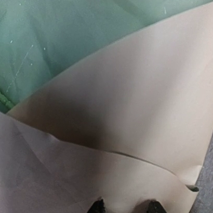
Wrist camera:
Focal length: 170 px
Measure the gap from the fingertips to the paper seen at (152, 119).
A: 0.055 m
B: 0.031 m
Answer: A
